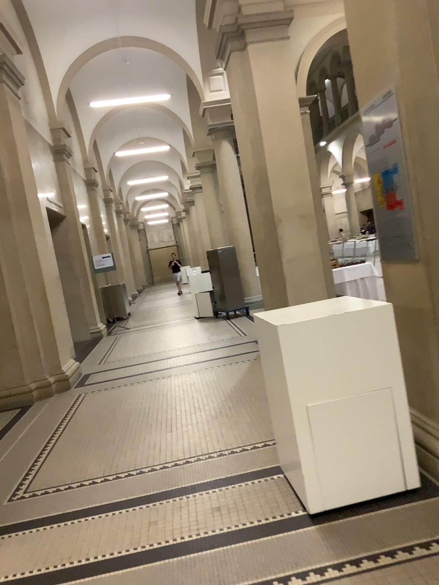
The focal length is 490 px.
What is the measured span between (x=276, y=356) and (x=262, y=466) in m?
0.97

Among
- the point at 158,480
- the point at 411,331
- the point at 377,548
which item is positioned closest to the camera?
the point at 377,548

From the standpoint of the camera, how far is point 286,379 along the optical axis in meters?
2.43

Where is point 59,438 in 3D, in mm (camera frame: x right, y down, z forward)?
(-1425, 1311, 4309)

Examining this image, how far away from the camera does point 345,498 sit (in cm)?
247

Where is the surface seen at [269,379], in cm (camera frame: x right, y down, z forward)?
(28, 49, 272)

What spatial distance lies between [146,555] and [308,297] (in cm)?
175

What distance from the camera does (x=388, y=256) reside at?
108 inches

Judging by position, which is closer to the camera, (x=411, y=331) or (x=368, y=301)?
(x=368, y=301)

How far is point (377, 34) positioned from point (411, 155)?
67 cm

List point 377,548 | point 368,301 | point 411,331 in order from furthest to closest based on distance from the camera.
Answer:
point 411,331 > point 368,301 > point 377,548

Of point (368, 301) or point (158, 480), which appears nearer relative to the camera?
point (368, 301)

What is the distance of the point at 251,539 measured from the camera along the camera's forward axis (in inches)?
92.8

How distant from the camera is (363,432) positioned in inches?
97.0

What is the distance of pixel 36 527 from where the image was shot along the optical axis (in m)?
2.83

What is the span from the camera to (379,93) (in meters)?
2.62

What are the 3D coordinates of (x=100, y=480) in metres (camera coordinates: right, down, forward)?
(-0.82, 1.29, 3.31)

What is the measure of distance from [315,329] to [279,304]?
79cm

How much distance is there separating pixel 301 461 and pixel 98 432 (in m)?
2.41

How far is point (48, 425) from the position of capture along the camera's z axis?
477 cm

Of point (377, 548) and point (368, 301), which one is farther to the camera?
point (368, 301)

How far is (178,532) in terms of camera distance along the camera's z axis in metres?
2.52

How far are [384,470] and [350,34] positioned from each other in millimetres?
2347
